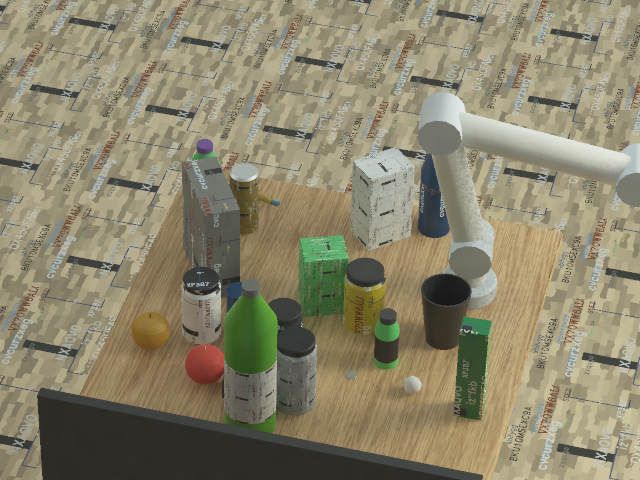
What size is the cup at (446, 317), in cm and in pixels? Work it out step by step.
Actual size: about 13.2 cm
Endpoints: (446, 274), (446, 349)
Size in pixels = 349 - 274 = 75 px
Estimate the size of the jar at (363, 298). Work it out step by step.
Actual size: about 13.8 cm
Endpoints: (363, 334), (365, 258)
Size in pixels = sqrt((365 - 363)^2 + (334 - 258)^2) = 76 px
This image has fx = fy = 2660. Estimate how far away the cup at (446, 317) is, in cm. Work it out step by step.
Distance = focal length * actual size / size in pixels = 2660 * 13.2 / 75 = 468.2 cm
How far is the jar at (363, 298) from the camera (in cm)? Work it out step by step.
Distance = focal length * actual size / size in pixels = 2660 * 13.8 / 76 = 483.0 cm
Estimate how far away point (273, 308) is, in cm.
460.4
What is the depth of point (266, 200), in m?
4.973
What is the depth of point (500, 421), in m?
4.540
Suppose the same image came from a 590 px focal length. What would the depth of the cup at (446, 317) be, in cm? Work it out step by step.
Distance = focal length * actual size / size in pixels = 590 * 13.2 / 75 = 103.8 cm
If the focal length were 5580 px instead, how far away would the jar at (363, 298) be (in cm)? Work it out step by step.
Distance = focal length * actual size / size in pixels = 5580 * 13.8 / 76 = 1013.2 cm
